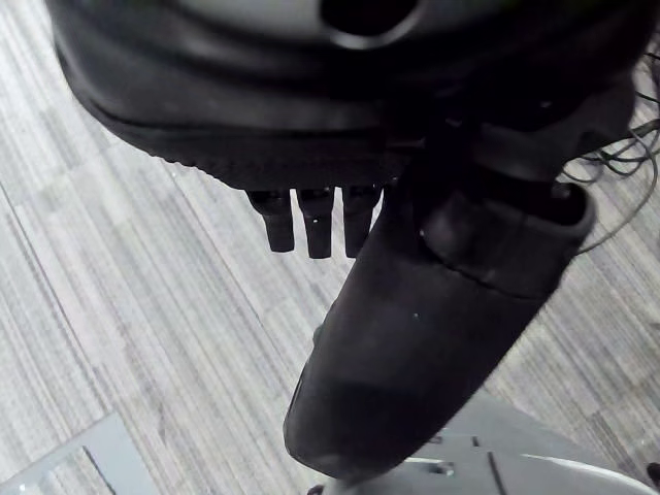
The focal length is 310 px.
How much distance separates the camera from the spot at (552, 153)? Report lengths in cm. 5.2
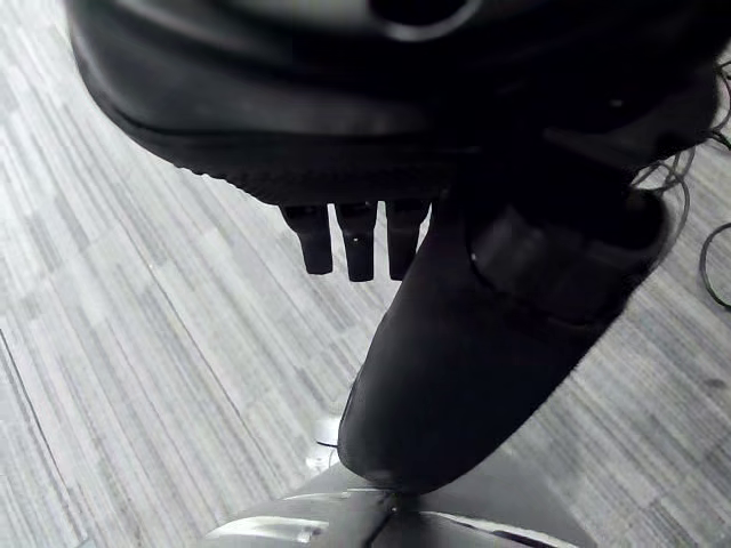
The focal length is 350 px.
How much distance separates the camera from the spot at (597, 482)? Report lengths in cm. 48.2
